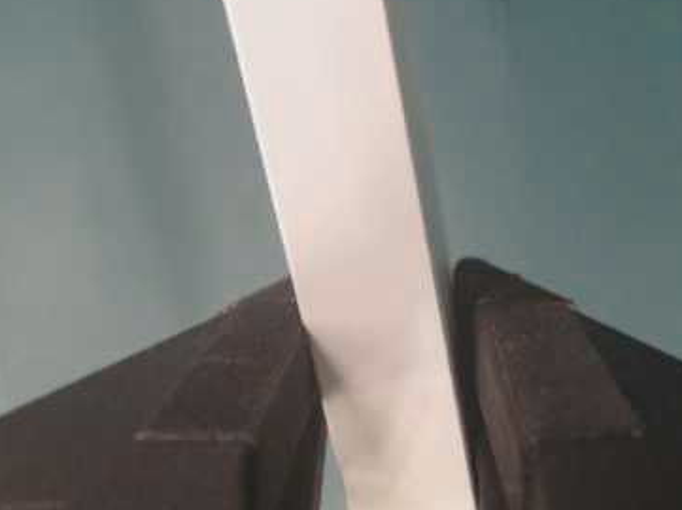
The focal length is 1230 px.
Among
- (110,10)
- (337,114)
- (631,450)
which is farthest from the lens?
(110,10)

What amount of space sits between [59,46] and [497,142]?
6.11 inches

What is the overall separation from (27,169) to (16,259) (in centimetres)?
3.7

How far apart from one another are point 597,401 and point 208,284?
1.217 feet

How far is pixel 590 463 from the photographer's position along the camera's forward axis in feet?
0.291

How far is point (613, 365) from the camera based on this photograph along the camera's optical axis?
107 millimetres

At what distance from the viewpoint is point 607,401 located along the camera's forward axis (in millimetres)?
99

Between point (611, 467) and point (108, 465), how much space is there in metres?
0.036

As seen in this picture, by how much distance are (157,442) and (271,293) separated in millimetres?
44

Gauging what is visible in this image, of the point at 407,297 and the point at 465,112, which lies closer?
the point at 407,297

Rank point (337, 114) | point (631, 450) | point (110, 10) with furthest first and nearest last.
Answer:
1. point (110, 10)
2. point (337, 114)
3. point (631, 450)

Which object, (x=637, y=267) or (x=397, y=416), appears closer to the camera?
(x=397, y=416)

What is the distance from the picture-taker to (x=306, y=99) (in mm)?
113

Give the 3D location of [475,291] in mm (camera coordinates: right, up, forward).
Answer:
(15, -4, 138)

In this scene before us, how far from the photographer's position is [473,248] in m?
0.451

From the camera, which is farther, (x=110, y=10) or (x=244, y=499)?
(x=110, y=10)

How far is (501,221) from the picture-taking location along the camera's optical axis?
0.446m

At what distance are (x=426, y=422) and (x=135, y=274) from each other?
0.347 metres

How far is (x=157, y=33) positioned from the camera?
0.420m

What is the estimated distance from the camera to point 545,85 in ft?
1.385

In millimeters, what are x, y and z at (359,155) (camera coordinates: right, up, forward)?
(2, 9, 114)

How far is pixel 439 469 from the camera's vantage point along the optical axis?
0.127m

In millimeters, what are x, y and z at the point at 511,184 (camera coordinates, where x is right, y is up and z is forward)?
(61, 25, 439)
